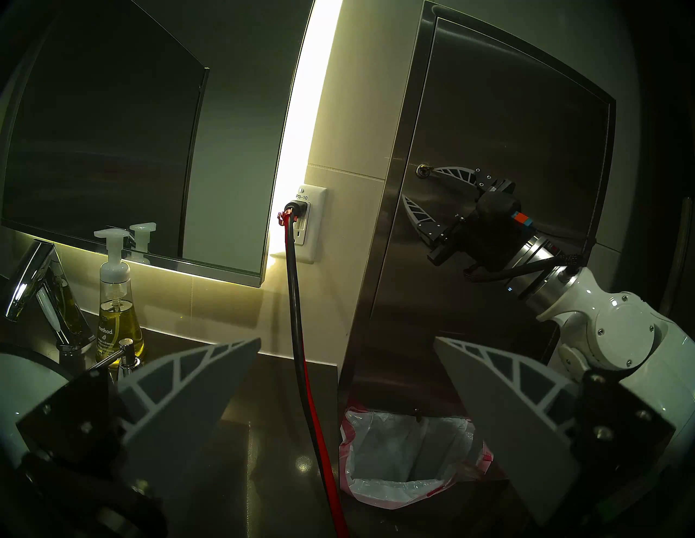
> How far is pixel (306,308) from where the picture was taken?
453 mm
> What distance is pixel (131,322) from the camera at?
362 mm
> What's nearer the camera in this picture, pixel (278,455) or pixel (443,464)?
pixel (278,455)
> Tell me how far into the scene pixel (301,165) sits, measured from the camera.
394 mm
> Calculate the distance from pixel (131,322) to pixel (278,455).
295 mm
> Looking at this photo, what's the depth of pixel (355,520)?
368 mm
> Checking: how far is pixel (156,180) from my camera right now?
339 mm
